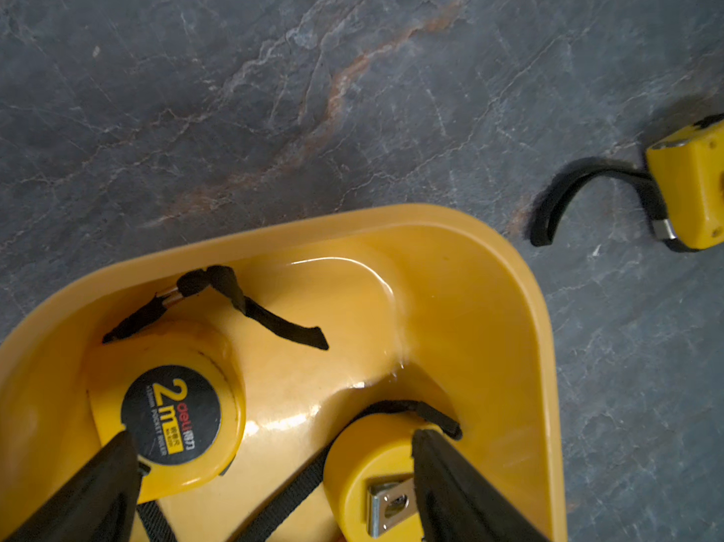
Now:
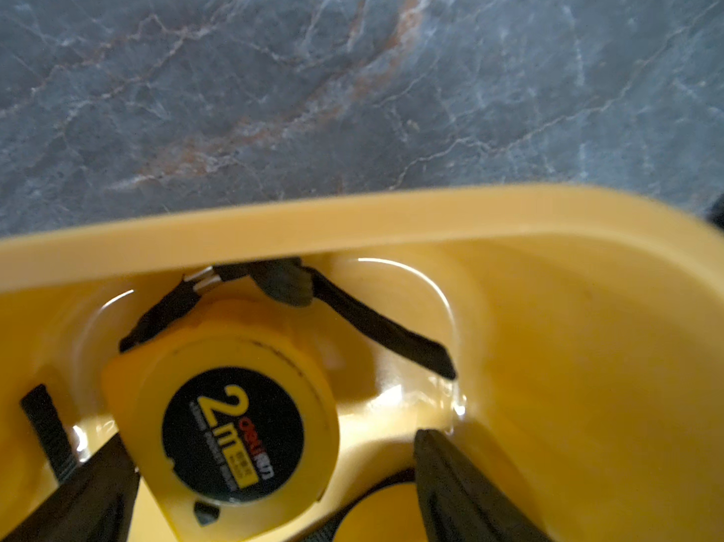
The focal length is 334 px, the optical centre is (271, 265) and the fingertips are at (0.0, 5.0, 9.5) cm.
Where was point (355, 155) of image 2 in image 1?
[310, 190]
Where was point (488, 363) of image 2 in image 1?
[413, 319]
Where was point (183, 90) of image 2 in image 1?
[191, 156]
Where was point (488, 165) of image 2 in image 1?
[396, 189]
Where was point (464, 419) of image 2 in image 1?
[402, 362]
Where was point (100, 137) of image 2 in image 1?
[133, 192]
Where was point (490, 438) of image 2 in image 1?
[422, 372]
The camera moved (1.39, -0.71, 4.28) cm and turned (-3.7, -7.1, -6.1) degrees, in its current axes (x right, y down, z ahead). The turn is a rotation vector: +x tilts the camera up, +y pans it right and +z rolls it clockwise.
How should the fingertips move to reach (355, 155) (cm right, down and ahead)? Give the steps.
Match in image 1: (310, 190)
Lens distortion: small
Corrected for the turn = (310, 190) rotated by (3.7, 7.1, 6.1) degrees = (363, 172)
Parallax in y = 172 − 155 = 17 px
Pixels from centre = 172 − 265 = -93 px
Depth = (focal length × move down − pixels from centre × move ahead) ÷ parallax = (334 × (-0.71) − (-93) × 4.28) ÷ 17 = (-237.14 − (-398.04)) ÷ 17 = 160.9 ÷ 17 = 9.5 cm
Right of the camera ≈ 2.4 cm
Down from the camera ≈ -2.9 cm
Offset = (right, down, depth) − fingertips = (2.4, -2.9, 9.5) − (0.0, 5.0, 9.5) = (2.4, -7.9, 0.0) cm
Is that point where the fingertips would close? no
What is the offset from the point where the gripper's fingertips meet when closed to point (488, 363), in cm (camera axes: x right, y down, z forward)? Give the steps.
Match in image 1: (413, 319)
Lens distortion: small
Corrected for the turn = (413, 319) rotated by (3.7, 7.1, 6.1) degrees = (457, 318)
Parallax in y = 318 − 363 = -45 px
Pixels from centre = 318 − 265 = 53 px
Depth = (focal length × move down − pixels from centre × move ahead) ÷ parallax = (334 × (-0.71) − 53 × 4.28) ÷ (-45) = (-237.14 − 226.84) ÷ (-45) = -463.98 ÷ (-45) = 10.3 cm
Right of the camera = (x − centre x) × depth ÷ focal length = (488 − 271) × 10.3 ÷ 334 = 6.7 cm
Down from the camera = (y − centre y) × depth ÷ focal length = (363 − 265) × 10.3 ÷ 334 = 3.0 cm
Offset = (right, down, depth) − fingertips = (6.7, 3.0, 10.3) − (0.0, 5.0, 9.5) = (6.7, -2.0, 0.8) cm
Is that point where the fingertips would close? no
